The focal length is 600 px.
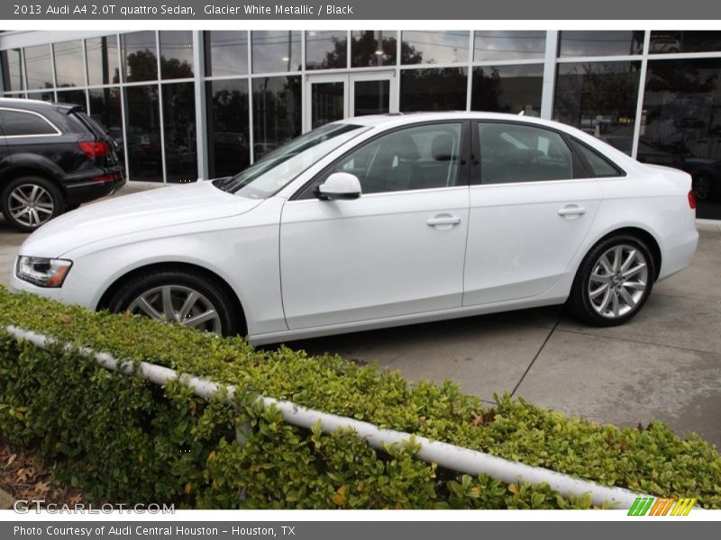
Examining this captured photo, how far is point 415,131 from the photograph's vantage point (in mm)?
4168

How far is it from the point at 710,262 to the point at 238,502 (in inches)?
265

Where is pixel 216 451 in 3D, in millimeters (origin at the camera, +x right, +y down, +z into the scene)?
(-546, 689, 2268)

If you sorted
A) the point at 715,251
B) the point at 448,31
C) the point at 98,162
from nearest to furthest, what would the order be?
1. the point at 715,251
2. the point at 98,162
3. the point at 448,31

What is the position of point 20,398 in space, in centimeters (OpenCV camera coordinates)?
(-163, 61, 286)

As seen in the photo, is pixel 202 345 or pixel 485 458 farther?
pixel 202 345

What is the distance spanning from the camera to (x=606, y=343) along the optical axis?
14.6ft

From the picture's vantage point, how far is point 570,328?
479 centimetres

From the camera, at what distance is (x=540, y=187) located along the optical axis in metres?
4.34

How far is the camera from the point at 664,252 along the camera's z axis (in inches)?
189

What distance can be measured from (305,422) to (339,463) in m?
0.20

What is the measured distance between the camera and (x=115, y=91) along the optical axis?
1483 centimetres

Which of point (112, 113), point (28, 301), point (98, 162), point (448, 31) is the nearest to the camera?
point (28, 301)

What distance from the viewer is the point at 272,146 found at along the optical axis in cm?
1285

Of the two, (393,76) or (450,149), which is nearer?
(450,149)

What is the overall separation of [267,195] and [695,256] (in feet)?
19.1

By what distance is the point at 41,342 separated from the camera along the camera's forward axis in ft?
8.87

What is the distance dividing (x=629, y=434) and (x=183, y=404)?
1624mm

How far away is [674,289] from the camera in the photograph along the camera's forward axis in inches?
234

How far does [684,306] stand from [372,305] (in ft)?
10.4

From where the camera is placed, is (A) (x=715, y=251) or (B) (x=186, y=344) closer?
(B) (x=186, y=344)

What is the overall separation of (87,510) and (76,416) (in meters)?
0.41

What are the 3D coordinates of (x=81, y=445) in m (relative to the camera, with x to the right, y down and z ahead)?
(-1.24, 0.78, 2.65)
